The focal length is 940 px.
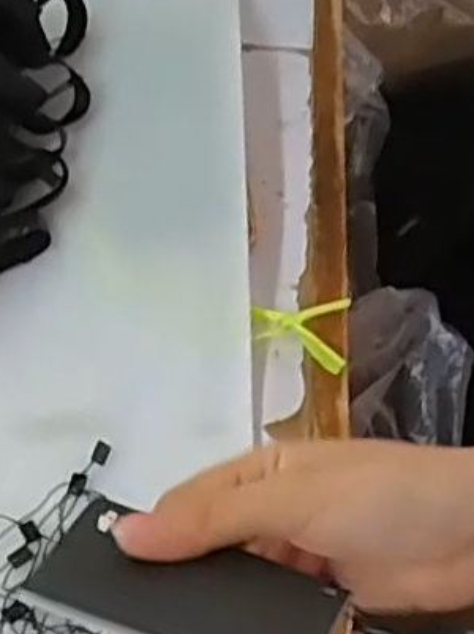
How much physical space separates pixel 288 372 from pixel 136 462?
0.089 meters

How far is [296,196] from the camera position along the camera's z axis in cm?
53.1

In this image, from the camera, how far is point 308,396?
1.504ft

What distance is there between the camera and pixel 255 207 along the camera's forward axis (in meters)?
0.518

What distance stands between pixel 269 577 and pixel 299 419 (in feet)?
0.561

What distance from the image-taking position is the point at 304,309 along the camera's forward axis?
0.485 meters

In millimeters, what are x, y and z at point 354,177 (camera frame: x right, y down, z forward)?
(113, -132, 923)

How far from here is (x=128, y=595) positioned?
26.7 centimetres

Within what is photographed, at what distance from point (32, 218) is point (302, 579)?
273 millimetres

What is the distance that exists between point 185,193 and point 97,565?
268mm

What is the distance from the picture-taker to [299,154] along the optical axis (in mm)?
546

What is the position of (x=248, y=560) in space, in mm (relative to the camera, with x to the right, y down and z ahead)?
(4, 78, 292)

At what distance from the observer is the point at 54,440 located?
0.431 m

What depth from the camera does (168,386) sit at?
45.0cm

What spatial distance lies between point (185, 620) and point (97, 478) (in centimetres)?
17.0

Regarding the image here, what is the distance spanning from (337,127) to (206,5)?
114 mm

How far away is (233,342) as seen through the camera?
46.0cm

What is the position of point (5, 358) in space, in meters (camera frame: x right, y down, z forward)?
(-0.112, 0.021, 0.455)
